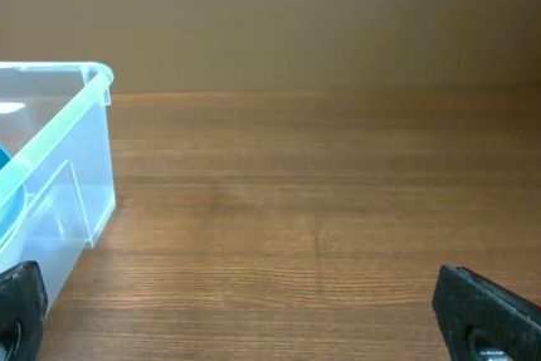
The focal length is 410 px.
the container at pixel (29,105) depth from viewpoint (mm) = 379
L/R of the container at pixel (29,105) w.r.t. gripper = left
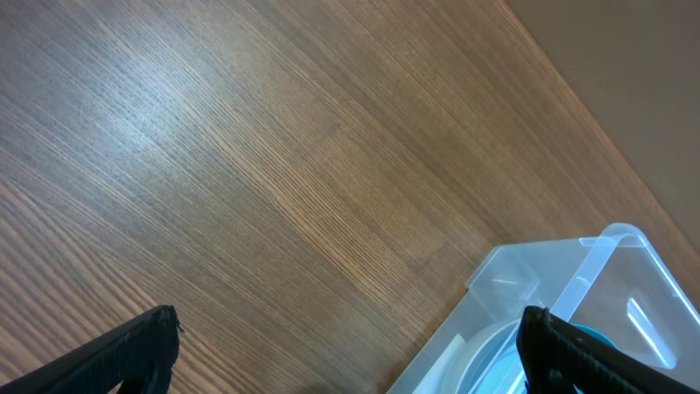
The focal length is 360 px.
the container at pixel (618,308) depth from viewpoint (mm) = 332
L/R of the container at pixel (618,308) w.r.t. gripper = right
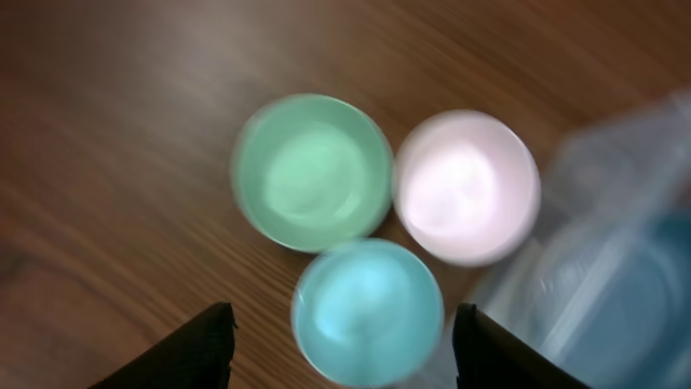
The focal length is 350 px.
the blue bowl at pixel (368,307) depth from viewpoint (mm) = 321
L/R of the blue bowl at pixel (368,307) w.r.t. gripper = right
